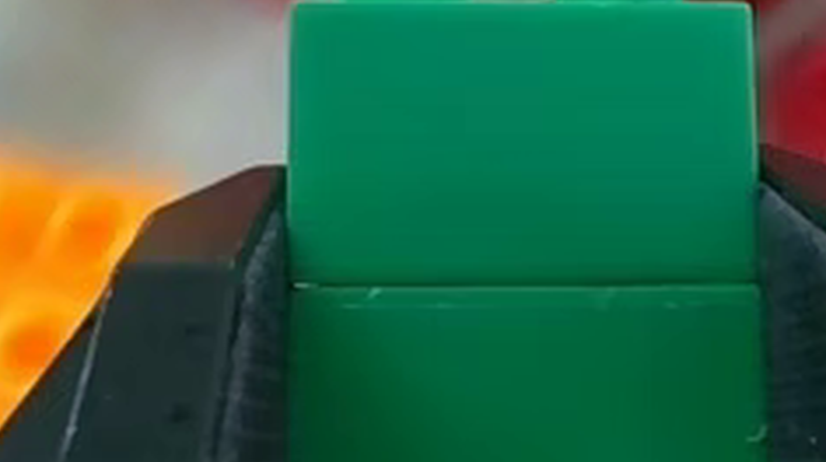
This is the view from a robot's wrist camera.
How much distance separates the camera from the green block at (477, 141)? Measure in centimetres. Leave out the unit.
9.1
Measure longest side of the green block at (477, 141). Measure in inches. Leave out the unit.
1.2
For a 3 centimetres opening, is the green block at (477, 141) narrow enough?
Yes
